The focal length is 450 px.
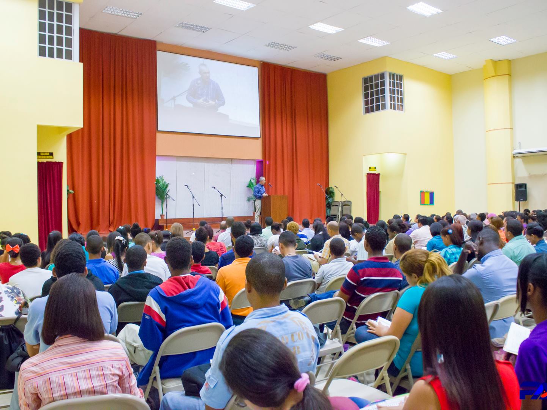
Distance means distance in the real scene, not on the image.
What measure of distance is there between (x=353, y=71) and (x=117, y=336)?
42.3 ft

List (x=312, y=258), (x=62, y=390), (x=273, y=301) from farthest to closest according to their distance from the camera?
1. (x=312, y=258)
2. (x=273, y=301)
3. (x=62, y=390)

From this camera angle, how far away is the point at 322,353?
8.53 feet

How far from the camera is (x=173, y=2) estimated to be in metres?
9.36

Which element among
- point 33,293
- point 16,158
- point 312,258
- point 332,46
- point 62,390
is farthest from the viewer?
point 332,46

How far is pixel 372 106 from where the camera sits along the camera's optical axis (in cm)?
1380

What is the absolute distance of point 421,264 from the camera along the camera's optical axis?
103 inches

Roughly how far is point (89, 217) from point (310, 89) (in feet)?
26.3

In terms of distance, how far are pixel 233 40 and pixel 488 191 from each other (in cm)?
920

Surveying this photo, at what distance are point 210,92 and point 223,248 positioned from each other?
7601 millimetres

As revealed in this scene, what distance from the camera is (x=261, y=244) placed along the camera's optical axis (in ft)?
18.4

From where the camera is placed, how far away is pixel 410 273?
2.65 metres

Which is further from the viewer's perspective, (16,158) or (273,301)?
(16,158)

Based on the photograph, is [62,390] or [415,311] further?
[415,311]

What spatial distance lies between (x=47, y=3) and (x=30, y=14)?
1.31ft

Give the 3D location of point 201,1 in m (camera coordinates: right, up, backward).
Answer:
(-1.51, 4.27, -9.39)

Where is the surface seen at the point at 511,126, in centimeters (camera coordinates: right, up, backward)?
(734, 242, -1404)

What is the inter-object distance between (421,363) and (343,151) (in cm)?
1263

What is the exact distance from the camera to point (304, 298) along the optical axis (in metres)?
3.54

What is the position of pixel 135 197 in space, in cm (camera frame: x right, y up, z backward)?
(-350, 18, -1134)

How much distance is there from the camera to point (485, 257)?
11.6ft

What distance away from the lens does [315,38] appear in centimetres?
1178

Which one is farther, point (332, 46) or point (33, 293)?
point (332, 46)
